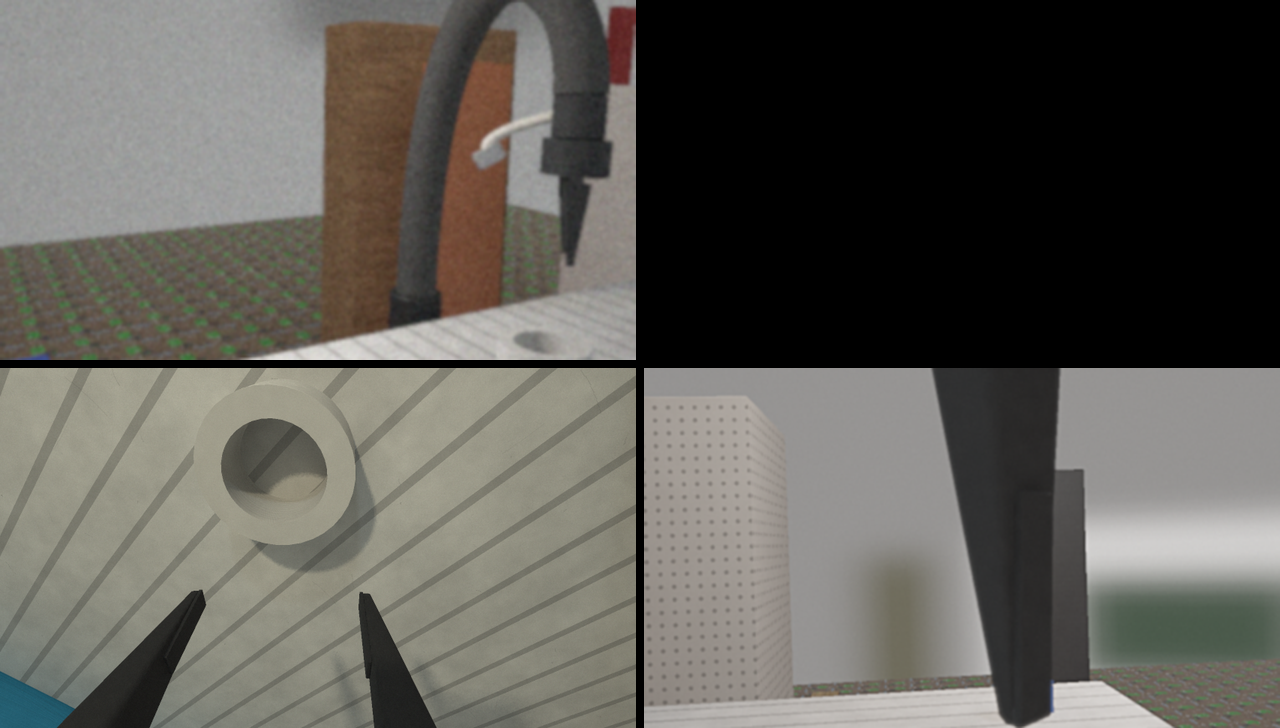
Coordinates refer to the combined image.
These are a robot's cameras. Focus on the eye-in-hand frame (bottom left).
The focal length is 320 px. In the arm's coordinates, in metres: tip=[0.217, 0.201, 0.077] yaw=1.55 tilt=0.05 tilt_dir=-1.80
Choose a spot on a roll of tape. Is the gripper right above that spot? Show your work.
Roll of tape: at (243, 493)
Going straight down, the gripper lands at: (313, 482)
Error right in the image ≈ -0.053 m
Error up in the image ≈ 0.000 m
Image right, in the arm's axes = (cos(yaw), sin(yaw)) = (cos(1.55), sin(1.55)) = (0.021, 1.000)
Image up, in the arm's axes = (-sin(yaw), cos(yaw)) = (-1.000, 0.021)
Move = error right · image right + error up · image up = -0.053 · (0.021, 1.000) + 0.000 · (-1.000, 0.021) = (-0.001, -0.053) m
Goal = tip + move = (0.217, 0.201) + (-0.001, -0.053) = (0.216, 0.148) m
Distance to move = √((-0.001)² + (-0.053)²) = 0.053 m
Lined up (within 0.02 m)? 0.053 ≥ 0.02, so no
